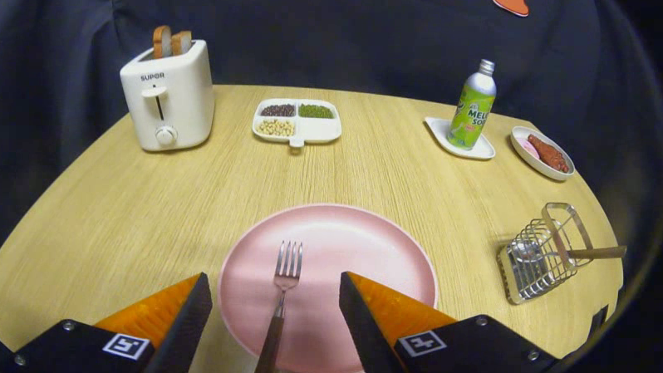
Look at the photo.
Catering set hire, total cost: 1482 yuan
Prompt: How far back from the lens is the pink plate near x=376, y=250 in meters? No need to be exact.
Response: 0.29

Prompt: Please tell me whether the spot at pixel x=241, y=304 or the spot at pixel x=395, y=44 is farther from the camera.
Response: spot at pixel x=395, y=44

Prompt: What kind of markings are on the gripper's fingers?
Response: Each finger has a square black and white marker on it.

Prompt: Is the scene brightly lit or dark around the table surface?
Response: Brightly lit

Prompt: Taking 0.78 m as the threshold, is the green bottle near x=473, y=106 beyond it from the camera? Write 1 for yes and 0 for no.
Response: 0

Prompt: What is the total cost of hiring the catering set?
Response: The total cost of hiring the catering set is 1482 yuan.

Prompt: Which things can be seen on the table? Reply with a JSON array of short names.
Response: ["toaster", "bread slices", "divided dish", "bottle", "small white dish", "oval dish with food", "wire basket", "round plate", "fork"]

